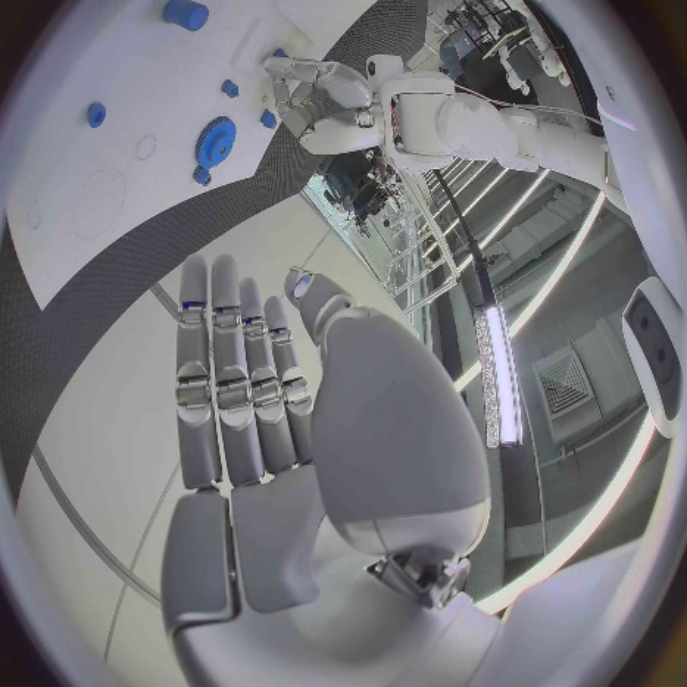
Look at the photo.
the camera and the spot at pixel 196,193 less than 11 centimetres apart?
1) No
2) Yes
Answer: 1)
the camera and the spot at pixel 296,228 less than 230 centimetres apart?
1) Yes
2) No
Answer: 1)
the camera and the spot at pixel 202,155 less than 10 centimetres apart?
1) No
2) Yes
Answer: 1)
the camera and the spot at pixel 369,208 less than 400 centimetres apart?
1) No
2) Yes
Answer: 2)
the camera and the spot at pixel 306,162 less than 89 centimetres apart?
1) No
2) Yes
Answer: 2)
